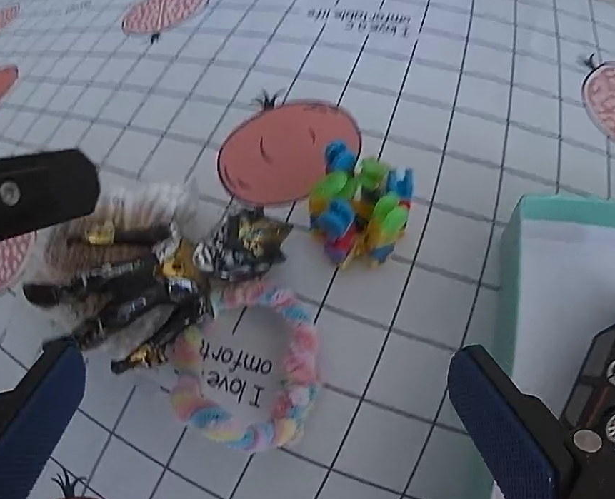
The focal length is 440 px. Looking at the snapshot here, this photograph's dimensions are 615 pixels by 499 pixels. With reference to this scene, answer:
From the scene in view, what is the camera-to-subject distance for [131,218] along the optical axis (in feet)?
0.567

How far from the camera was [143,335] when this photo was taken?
15.7 cm

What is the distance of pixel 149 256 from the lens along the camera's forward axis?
0.504ft

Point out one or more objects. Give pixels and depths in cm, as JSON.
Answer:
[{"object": "colourful block toy", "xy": [359, 213], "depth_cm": 15.3}, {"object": "pastel scrunchie", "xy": [248, 374], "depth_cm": 16.9}, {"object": "tabletop", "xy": [468, 86], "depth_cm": 21.3}]

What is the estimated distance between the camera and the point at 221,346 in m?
0.176

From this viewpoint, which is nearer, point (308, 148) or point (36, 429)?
point (36, 429)

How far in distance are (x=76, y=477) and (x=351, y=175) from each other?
17.4cm

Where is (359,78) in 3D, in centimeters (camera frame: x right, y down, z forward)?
(3.0, -9.2, 22.5)

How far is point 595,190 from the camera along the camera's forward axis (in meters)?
0.178

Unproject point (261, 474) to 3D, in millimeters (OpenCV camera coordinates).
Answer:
(-16, 86, 152)

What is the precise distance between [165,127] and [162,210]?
0.079 m

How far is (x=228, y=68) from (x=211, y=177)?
7.9cm

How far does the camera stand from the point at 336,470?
149mm

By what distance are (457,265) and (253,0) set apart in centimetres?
22.7

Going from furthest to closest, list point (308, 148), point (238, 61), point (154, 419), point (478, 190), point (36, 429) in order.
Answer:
point (238, 61) → point (308, 148) → point (478, 190) → point (154, 419) → point (36, 429)

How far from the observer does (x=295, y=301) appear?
16.2 cm

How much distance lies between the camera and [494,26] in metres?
0.229

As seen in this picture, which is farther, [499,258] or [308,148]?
[308,148]
